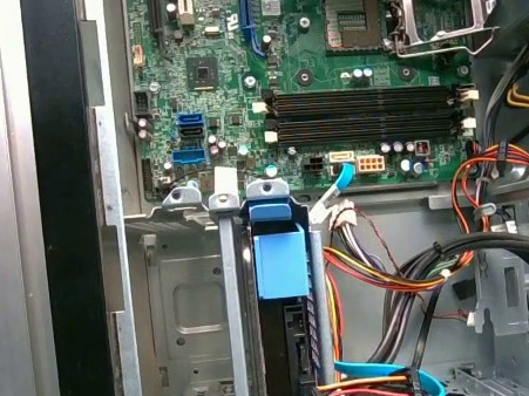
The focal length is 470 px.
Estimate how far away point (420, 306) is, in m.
0.364
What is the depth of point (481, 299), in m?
0.309
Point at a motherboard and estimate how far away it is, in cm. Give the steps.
Pixel: (268, 75)
Opposite edges: (134, 83), (469, 64)
Size in the image = sqrt((469 - 134)^2 + (83 - 64)^2) = 336 px
Physical size: about 24.9 cm
Depth = focal length * physical size / size in the image = 470 * 24.9 / 336 = 34.8 cm
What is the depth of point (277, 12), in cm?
33.7
